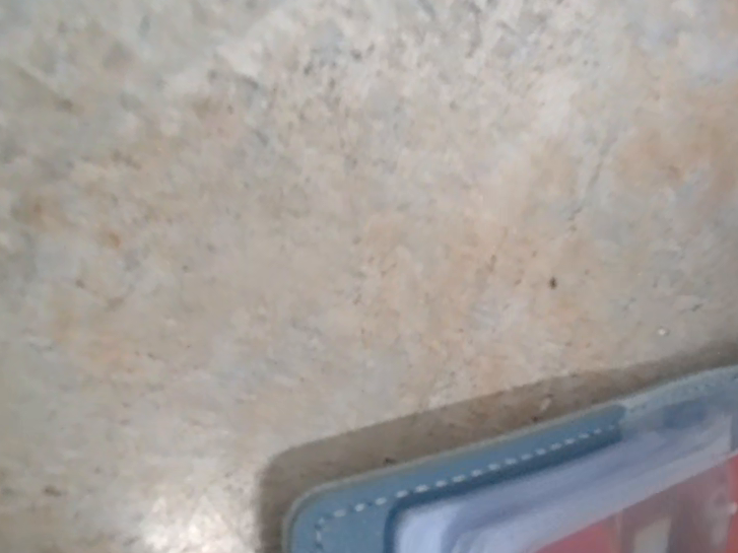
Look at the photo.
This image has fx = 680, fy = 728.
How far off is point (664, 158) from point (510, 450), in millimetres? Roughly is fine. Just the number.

50

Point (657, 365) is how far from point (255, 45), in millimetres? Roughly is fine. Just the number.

85

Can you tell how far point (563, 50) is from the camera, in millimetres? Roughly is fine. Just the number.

99

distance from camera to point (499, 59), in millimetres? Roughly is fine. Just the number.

93

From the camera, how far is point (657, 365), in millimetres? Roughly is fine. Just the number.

121

